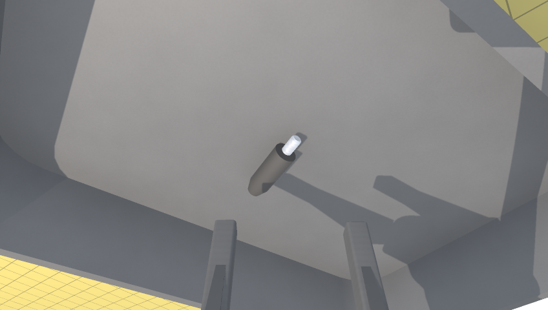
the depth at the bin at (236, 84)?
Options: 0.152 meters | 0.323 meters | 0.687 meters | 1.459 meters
0.152 meters
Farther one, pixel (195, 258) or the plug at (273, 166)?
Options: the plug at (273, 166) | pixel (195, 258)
pixel (195, 258)
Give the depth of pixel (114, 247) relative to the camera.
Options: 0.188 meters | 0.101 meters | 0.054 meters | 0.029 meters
0.188 meters
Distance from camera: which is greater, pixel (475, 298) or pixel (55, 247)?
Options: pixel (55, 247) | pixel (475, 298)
pixel (475, 298)
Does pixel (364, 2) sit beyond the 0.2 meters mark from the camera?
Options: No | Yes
No
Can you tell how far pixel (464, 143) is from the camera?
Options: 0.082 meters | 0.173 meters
0.173 meters
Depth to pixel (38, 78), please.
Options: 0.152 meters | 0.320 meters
0.152 meters
